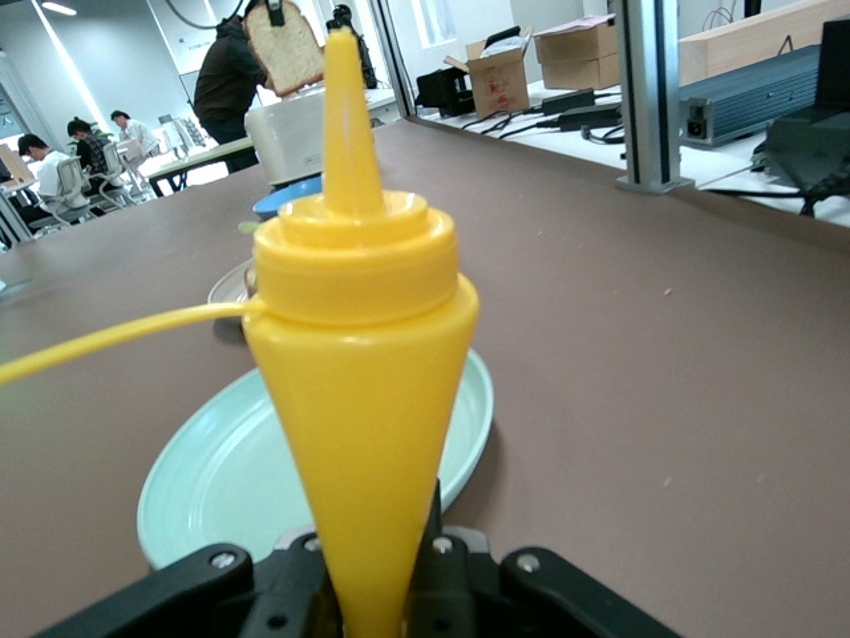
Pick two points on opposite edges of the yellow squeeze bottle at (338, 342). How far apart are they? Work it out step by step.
Real size: about 3.8 cm
Edge pixels: (261, 369), (475, 297)
Size in the image = sqrt((475 - 261)^2 + (369 - 297)^2) = 226 px
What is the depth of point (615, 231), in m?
0.473
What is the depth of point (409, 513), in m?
0.098
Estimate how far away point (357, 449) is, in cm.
8.8
